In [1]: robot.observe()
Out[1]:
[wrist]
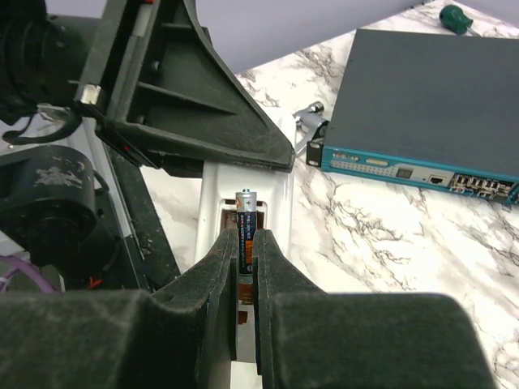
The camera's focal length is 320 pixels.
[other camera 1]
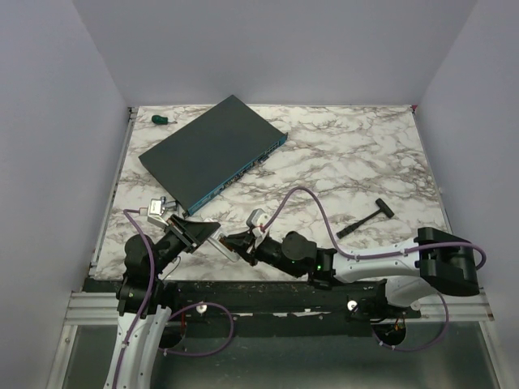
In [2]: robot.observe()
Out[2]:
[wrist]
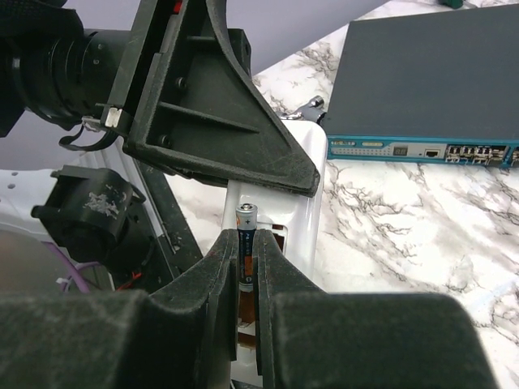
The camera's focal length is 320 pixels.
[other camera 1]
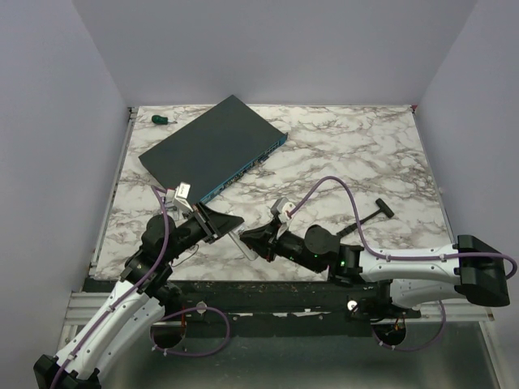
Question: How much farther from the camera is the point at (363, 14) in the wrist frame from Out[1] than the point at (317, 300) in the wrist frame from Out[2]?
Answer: 62.4 cm

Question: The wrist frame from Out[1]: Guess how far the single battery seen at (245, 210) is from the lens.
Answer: 14.3 cm

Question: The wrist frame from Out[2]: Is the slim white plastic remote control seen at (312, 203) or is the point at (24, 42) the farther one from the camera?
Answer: The point at (24, 42)

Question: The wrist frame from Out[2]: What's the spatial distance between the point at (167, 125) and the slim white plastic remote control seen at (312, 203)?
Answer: 7.9 cm

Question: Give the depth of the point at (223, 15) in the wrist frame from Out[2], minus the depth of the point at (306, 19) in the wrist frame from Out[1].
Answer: -44.0 cm

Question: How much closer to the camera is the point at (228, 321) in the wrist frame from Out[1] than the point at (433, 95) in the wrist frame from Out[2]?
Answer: 29.8 cm

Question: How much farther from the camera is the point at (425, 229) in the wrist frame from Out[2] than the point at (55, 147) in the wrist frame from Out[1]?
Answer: 6.9 cm

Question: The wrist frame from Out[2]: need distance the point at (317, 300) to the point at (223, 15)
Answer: 16.6 cm

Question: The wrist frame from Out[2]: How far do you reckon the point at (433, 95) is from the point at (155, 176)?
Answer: 42.5 cm

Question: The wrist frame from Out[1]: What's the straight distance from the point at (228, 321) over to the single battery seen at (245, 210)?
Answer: 5.1 cm

